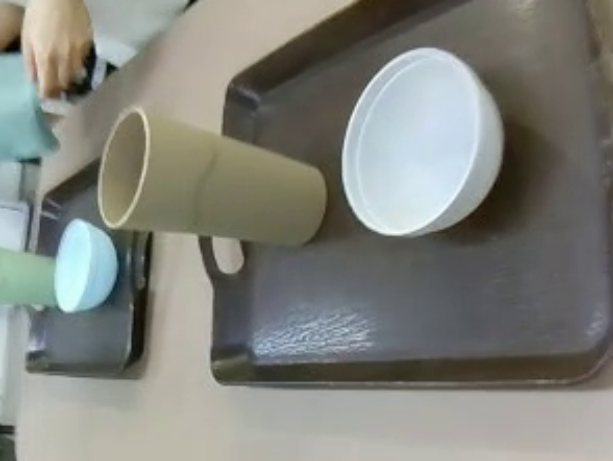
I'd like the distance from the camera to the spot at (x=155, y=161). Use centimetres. 49.1
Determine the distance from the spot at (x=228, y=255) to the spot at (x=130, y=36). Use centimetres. 47.6
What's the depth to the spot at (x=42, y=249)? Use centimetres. 113.4
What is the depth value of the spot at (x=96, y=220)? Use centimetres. 98.8
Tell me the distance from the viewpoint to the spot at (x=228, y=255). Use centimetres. 70.7
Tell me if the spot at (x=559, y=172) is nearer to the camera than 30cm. no
